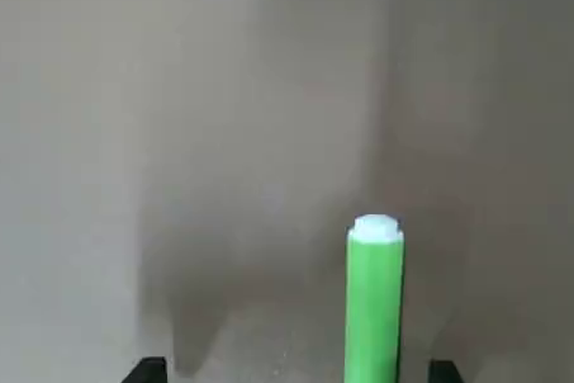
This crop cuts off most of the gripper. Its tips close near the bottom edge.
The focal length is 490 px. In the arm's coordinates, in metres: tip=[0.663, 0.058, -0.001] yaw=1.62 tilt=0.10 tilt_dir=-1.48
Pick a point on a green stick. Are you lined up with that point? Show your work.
Green stick: pixel (373, 358)
Where the gripper would land: (300, 370)
Gap right in the picture ≈ 0.023 m
Gap up in the picture ≈ 0.009 m
Picture right, in the arm's axes = (cos(yaw), sin(yaw)) = (cos(1.62), sin(1.62)) = (-0.049, 0.999)
Picture up, in the arm's axes = (-sin(yaw), cos(yaw)) = (-0.999, -0.049)
Move = gap right × picture right + gap up × picture up = 0.023 × (-0.049, 0.999) + 0.009 × (-0.999, -0.049) = (-0.010, 0.023) m
New position = tip + move = (0.663, 0.058) + (-0.010, 0.023) = (0.653, 0.081) m
Distance to move = √((-0.010)² + 0.023²) = 0.025 m
Lined up (within 0.02 m)? 0.025 ≥ 0.02, so no
